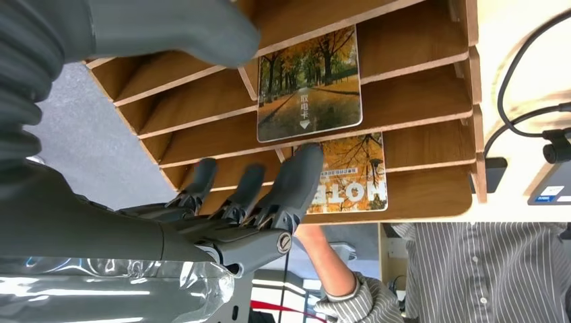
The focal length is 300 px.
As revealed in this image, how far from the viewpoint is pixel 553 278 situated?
0.576 meters

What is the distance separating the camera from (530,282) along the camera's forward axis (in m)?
0.574

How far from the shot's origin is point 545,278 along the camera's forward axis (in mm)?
574

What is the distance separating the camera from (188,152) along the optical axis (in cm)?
20.8

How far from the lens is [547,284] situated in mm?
571

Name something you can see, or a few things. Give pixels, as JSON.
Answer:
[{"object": "hotel card", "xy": [353, 171]}]

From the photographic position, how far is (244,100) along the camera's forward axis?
0.171m

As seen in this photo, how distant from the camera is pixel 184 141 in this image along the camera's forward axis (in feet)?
0.705

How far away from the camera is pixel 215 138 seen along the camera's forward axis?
0.202 m
